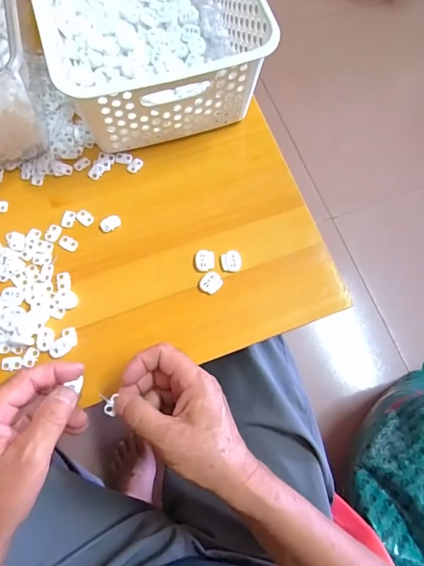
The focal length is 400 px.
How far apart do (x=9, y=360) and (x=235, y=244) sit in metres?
0.250

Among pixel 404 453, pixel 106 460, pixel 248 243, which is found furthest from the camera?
pixel 106 460

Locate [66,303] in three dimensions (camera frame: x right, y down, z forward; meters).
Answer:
(-0.145, 0.020, 0.397)

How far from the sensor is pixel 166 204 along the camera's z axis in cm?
43.3

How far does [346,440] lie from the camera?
82.8cm

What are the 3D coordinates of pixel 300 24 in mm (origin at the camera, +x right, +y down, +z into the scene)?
(291, -852, 1308)

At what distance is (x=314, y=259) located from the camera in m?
0.420

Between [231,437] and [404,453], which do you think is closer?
[231,437]

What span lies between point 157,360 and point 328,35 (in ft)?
4.481

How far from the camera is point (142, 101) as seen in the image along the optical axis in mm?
371

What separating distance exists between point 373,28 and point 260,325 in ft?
4.074

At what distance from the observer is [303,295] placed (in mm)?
410

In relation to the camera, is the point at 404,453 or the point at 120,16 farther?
the point at 404,453

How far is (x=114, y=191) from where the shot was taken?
0.435 meters

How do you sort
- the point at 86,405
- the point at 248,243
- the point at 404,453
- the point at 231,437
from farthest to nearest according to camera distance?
1. the point at 404,453
2. the point at 248,243
3. the point at 86,405
4. the point at 231,437

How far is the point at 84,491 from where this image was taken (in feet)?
1.557

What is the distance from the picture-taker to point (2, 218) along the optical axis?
1.387ft

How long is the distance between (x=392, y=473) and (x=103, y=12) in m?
0.731

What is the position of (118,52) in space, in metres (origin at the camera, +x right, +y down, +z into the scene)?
(-0.102, -0.251, 0.432)

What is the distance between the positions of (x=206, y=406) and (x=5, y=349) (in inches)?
8.17

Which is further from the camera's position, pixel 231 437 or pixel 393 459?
pixel 393 459

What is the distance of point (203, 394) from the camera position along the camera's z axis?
0.320m

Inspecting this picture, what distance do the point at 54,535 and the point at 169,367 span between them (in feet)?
0.858
